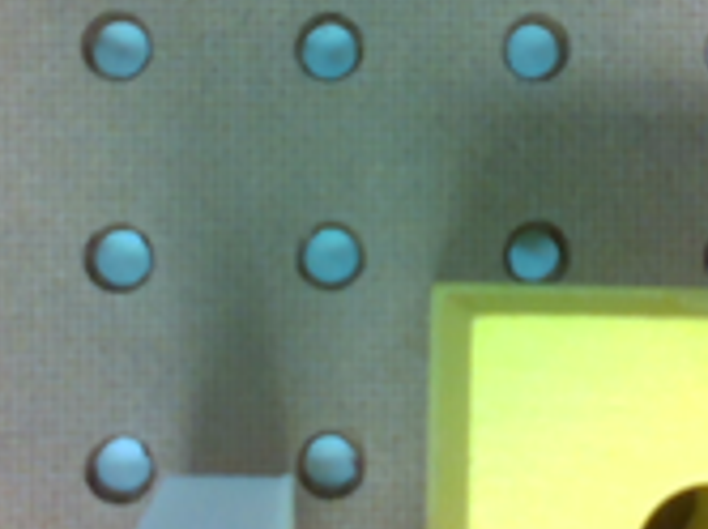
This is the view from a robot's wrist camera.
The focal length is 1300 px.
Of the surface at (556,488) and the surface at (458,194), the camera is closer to the surface at (556,488).
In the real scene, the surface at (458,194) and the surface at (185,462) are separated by 45 mm, point to point.
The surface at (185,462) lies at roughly 154 mm from the camera.
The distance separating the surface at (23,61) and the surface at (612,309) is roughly 72 mm.
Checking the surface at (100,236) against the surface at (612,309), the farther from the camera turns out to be the surface at (100,236).
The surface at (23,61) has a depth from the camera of 149 mm.
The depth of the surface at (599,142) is 155 mm.
